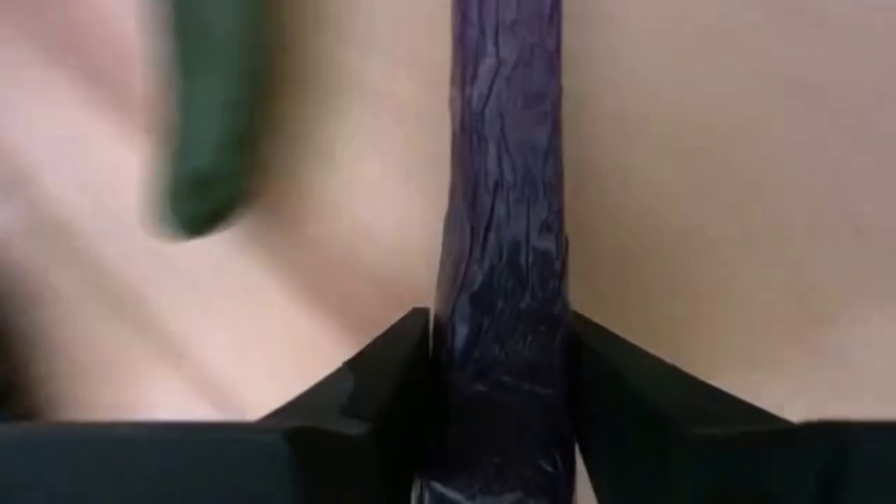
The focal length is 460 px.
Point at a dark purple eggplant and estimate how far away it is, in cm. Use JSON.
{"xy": [501, 461], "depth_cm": 8.3}
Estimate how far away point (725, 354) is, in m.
0.10
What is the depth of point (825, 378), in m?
0.10
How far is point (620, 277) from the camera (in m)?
0.11
